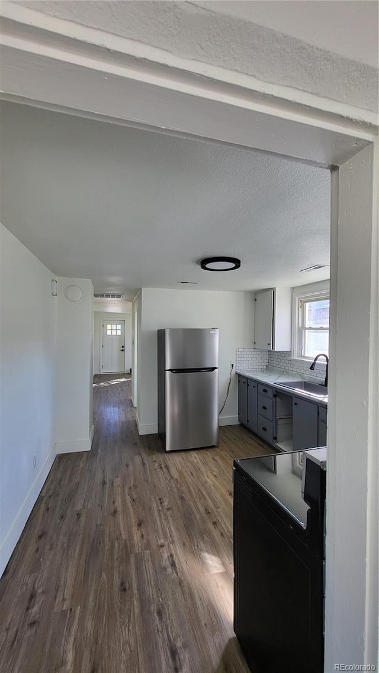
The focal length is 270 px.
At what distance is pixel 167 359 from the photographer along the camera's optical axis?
3.46 meters

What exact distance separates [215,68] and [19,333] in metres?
2.12

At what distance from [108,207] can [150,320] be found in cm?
264

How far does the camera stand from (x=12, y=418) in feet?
6.10

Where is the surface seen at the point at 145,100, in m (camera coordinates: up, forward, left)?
(0.40, 0.45, 0.07)

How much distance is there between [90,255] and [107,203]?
102 centimetres

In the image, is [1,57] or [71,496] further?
[71,496]

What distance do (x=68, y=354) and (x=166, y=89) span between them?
3.37 meters

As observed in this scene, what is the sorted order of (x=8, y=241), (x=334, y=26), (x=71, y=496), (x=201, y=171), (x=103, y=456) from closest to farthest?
1. (x=334, y=26)
2. (x=201, y=171)
3. (x=8, y=241)
4. (x=71, y=496)
5. (x=103, y=456)

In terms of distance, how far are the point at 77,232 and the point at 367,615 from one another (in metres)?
2.04

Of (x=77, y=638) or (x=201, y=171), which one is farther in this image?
(x=77, y=638)

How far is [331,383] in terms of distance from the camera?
615mm

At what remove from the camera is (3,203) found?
1349 mm

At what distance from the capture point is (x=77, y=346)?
11.2ft

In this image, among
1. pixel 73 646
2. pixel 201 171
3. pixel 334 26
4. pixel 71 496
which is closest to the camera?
pixel 334 26

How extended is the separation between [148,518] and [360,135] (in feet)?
8.67

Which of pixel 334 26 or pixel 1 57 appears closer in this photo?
pixel 1 57

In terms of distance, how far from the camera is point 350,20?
1.46ft

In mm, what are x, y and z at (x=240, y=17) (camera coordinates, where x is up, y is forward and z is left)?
(485, 405, -78)

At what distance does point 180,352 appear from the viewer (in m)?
3.48

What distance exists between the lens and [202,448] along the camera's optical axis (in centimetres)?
359

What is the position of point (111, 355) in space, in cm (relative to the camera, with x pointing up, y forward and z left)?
(-63, 907, 267)

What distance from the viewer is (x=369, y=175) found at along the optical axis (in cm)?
52
